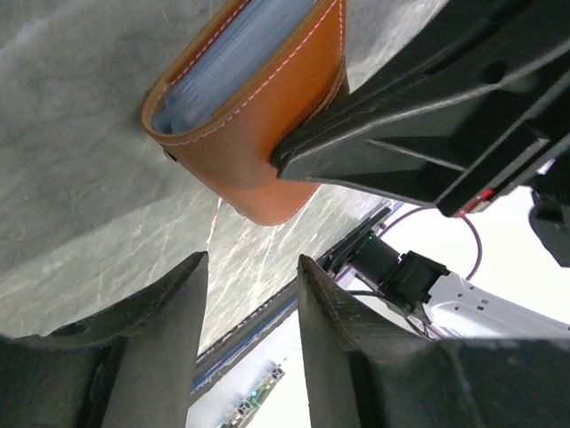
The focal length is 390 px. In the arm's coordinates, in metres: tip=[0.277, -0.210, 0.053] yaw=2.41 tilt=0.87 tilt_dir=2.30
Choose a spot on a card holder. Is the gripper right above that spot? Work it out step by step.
Card holder: at (256, 75)
Going straight down, the gripper lands at: (175, 199)
Error right in the image ~ 0.023 m
Error up in the image ~ 0.063 m
Image right, in the arm's axes = (cos(yaw), sin(yaw)) = (cos(2.41), sin(2.41)) = (-0.744, 0.668)
Image up, in the arm's axes = (-sin(yaw), cos(yaw)) = (-0.668, -0.744)
Move = error right * image right + error up * image up = 0.023 * (-0.744, 0.668) + 0.063 * (-0.668, -0.744) = (-0.059, -0.032) m
New position = tip + move = (0.277, -0.210) + (-0.059, -0.032) = (0.218, -0.242) m
Distance to move = sqrt((-0.059)**2 + (-0.032)**2) = 0.067 m
Lined up (within 0.02 m)? 0.067 >= 0.02, so no
